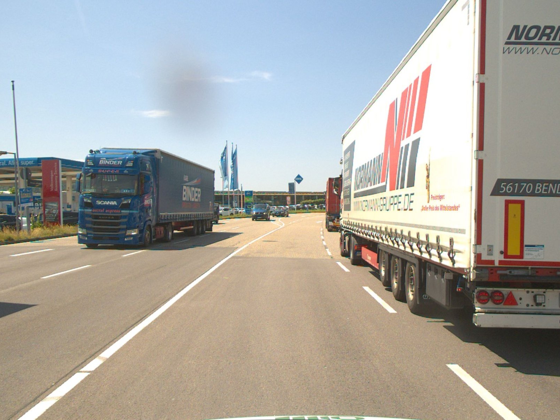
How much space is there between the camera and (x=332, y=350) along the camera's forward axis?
636 cm

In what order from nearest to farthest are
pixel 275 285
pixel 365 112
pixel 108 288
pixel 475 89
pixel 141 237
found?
1. pixel 475 89
2. pixel 108 288
3. pixel 275 285
4. pixel 365 112
5. pixel 141 237

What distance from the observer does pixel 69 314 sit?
8.53 m

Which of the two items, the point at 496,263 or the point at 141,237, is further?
the point at 141,237

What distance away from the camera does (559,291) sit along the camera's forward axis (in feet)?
25.5

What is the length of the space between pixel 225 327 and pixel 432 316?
295cm

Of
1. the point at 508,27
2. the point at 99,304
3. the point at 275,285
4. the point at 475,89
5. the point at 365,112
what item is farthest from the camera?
the point at 365,112

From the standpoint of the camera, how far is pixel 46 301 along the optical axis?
9.69 metres

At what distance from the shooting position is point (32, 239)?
2754 centimetres

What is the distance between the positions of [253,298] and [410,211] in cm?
330

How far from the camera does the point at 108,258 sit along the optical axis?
1802cm

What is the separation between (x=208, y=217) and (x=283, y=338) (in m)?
29.7

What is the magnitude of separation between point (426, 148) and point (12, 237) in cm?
2324

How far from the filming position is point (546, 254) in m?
5.05

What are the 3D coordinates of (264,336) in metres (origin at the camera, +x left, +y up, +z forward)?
(0.20, -1.49, 7.02)

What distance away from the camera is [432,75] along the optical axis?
7402 millimetres

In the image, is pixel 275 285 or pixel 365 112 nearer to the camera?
pixel 275 285

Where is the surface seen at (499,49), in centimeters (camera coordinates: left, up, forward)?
(-201, 140, 514)

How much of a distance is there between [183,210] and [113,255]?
10.0 meters

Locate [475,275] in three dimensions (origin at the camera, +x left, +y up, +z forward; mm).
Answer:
(-1948, -624, 5607)

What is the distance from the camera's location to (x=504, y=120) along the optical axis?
5.12 meters

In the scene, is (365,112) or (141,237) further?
(141,237)

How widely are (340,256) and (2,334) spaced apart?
47.3 ft
